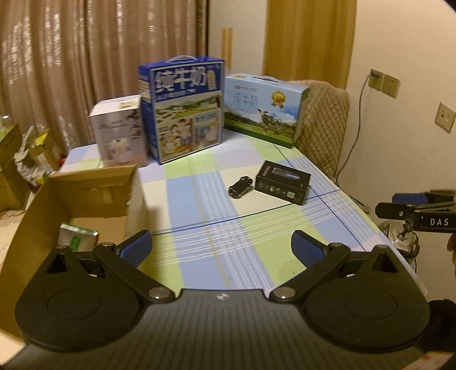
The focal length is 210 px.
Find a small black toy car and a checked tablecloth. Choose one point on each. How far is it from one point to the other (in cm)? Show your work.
Small black toy car: at (241, 186), depth ≈ 51.2 cm
Checked tablecloth: at (199, 205), depth ≈ 48.2 cm
Difference in the image plane ≈ 10.6 cm
Depth difference = 51.2 - 48.2 = 3.0 cm
Straight-line distance = √(difference in the image plane² + depth difference²) = √(10.6² + 3.0²) = 11.0 cm
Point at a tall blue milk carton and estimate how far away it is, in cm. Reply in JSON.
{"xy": [182, 109], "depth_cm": 54.6}
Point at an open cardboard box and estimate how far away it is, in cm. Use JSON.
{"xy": [85, 187], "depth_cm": 36.9}
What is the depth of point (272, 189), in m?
0.502
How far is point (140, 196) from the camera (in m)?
0.377
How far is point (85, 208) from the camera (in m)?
0.399
